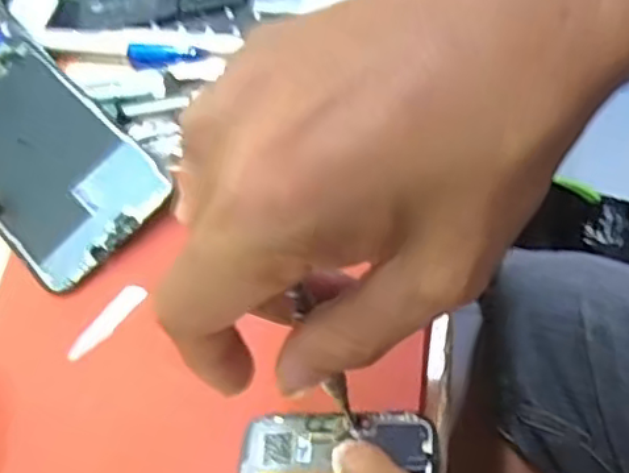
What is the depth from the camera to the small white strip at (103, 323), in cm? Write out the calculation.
Edges: (141, 287), (70, 362)
Actual size across the line of sight ≈ 4.4 cm
Apparent size = √((141 - 70)² + (362 - 287)²) = 103 px
Focal length ≈ 760 px
Distance = focal length · actual size / apparent size = 760 · 4.4 / 103 = 32.5 cm
